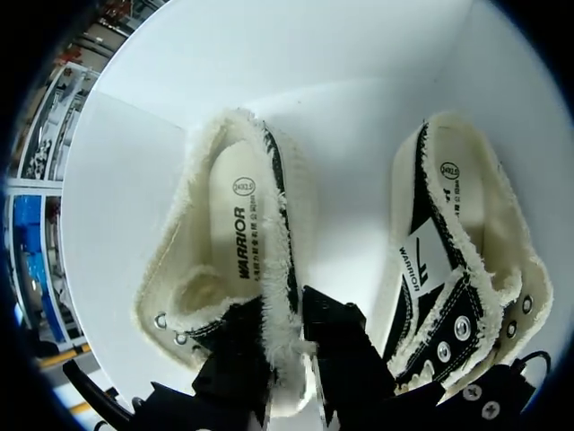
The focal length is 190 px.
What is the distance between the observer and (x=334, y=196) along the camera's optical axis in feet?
0.463

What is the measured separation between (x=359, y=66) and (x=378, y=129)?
64 millimetres

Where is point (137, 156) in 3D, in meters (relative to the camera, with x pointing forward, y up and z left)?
(0.116, 0.056, 0.134)

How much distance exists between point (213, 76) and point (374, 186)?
0.535ft

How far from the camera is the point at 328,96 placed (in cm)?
14.0

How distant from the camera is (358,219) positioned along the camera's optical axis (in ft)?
0.449

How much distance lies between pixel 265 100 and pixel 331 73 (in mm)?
68

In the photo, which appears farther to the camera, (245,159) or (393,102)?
(393,102)

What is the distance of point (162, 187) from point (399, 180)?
0.203 metres

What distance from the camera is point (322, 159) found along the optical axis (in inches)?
5.63

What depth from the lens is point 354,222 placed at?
137 millimetres

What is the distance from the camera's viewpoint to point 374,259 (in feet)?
0.437

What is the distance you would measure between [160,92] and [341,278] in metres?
0.224

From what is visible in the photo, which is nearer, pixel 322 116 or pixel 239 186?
pixel 239 186

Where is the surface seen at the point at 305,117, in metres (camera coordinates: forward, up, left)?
(0.146, 0.089, -0.011)

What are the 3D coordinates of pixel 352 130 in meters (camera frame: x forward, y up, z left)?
(0.136, 0.073, -0.048)

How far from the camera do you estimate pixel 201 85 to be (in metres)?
0.123

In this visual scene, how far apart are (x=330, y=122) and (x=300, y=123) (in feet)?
0.085

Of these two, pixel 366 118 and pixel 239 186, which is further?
pixel 366 118

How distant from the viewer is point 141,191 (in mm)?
123

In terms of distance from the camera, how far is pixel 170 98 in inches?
4.76
